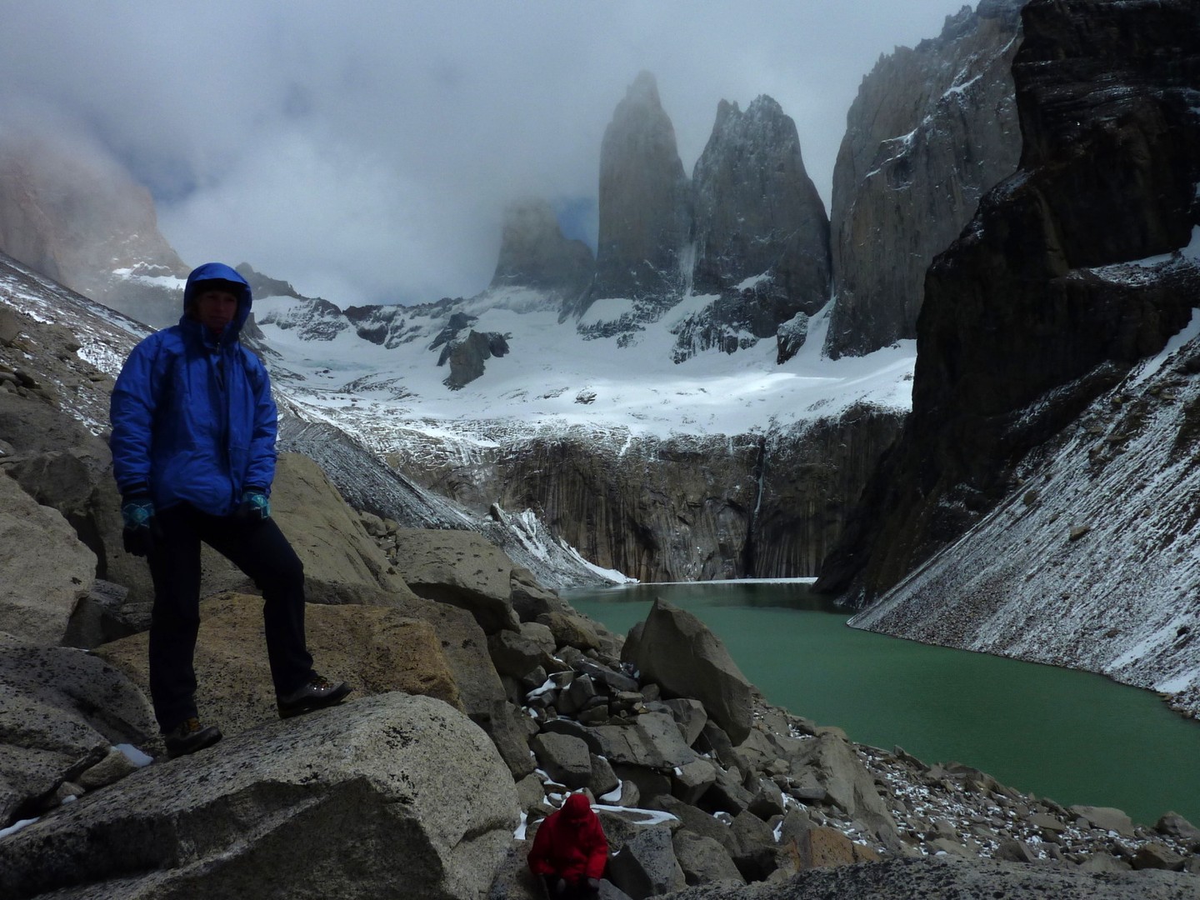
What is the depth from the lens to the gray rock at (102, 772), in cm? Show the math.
Opposite edges: (85, 791), (127, 756)
Physical size across the view ≈ 25.6 cm
Size in pixels = √((127 - 85)² + (791 - 756)²) = 55 px
Focal length ≈ 790 px
Distance = focal length · physical size / size in pixels = 790 · 25.6 / 55 = 367.7 cm
